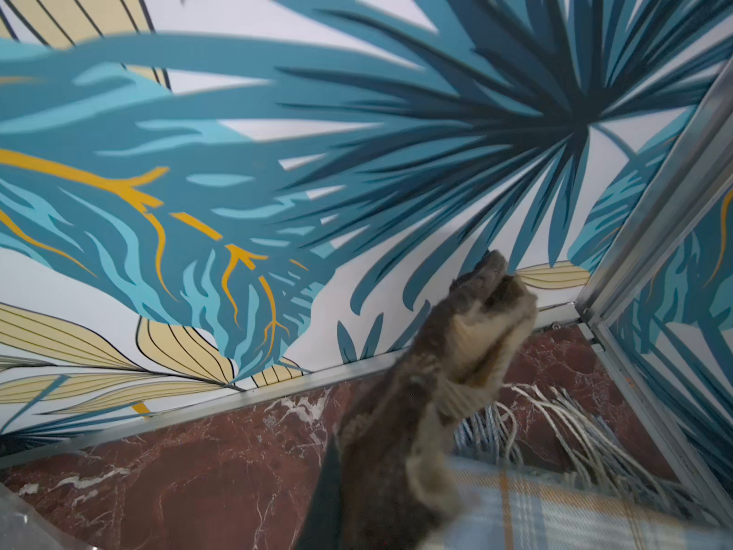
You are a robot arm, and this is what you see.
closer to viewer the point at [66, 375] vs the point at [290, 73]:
point at [290, 73]
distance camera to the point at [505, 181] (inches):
10.9
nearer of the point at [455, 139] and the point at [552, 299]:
point at [455, 139]
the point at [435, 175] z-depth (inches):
10.2
